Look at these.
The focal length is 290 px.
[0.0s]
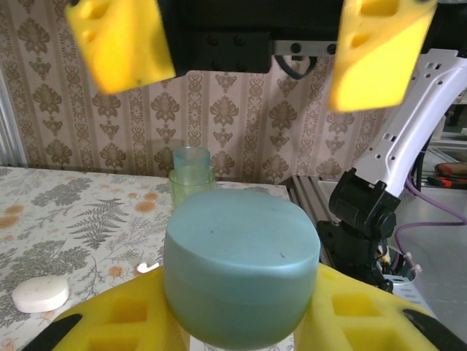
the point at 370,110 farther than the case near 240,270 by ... 0.62 m
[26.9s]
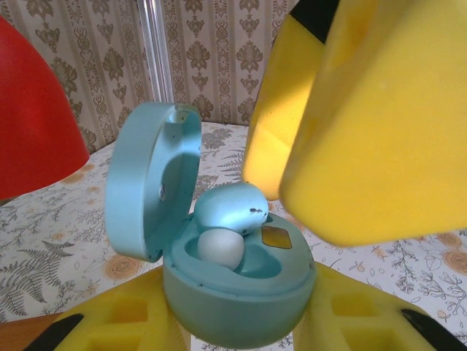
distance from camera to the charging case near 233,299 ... 0.06 m
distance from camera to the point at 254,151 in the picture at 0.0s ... 0.72 m
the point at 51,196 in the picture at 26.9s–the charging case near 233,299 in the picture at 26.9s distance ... 0.51 m
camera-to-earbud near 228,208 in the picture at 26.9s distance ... 0.08 m
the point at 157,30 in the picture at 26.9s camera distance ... 0.73 m
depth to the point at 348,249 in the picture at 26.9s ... 0.35 m
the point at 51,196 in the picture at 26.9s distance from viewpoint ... 0.47 m
